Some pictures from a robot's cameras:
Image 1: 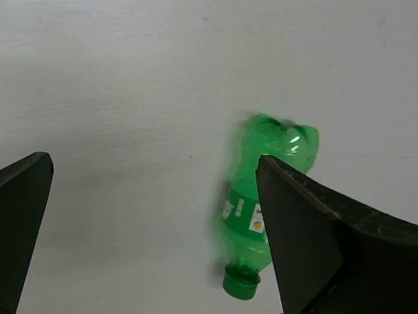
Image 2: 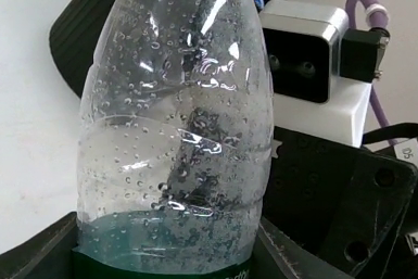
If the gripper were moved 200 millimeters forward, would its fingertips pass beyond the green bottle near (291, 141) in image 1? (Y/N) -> Y
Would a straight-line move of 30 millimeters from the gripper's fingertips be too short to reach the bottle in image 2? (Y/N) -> Y
